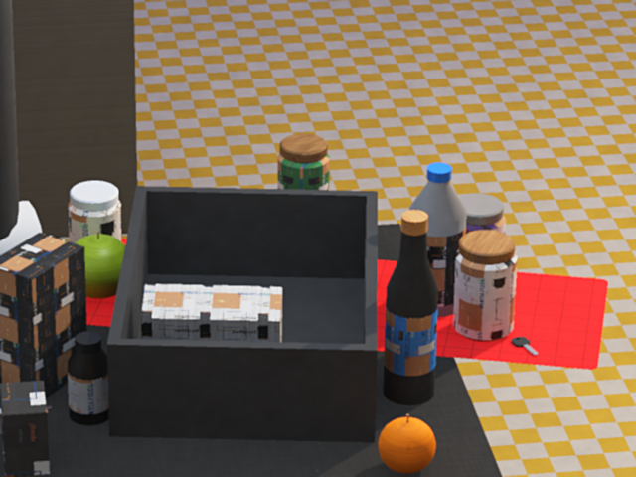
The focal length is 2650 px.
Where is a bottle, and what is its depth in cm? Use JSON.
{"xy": [87, 381], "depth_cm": 299.0}
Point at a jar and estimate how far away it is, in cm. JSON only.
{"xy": [485, 285], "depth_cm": 316.0}
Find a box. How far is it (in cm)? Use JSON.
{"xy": [24, 428], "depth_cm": 289.3}
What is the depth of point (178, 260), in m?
3.328
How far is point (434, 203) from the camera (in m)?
3.197
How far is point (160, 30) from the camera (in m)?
5.712
